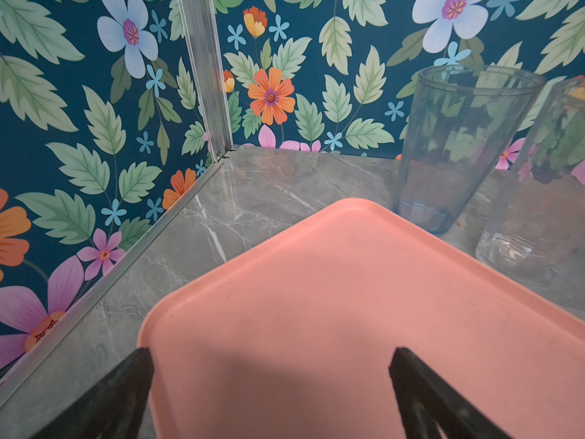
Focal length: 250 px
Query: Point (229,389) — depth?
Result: Around 167 millimetres.
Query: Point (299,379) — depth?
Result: Around 173 millimetres.
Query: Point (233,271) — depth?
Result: Around 242 millimetres.
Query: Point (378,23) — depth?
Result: Around 348 millimetres.
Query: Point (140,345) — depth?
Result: Around 182 millimetres.
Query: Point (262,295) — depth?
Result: Around 223 millimetres.
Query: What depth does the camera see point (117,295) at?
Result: Around 221 millimetres.
